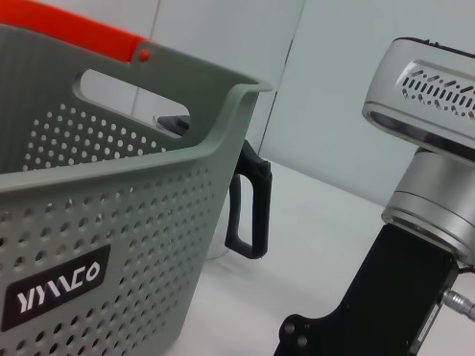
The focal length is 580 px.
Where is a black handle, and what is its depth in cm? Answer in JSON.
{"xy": [252, 168], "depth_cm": 51.6}
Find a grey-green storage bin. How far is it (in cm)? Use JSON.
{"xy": [84, 243], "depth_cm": 25.6}
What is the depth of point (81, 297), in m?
0.267
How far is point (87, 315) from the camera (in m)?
0.277
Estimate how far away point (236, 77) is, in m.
0.406
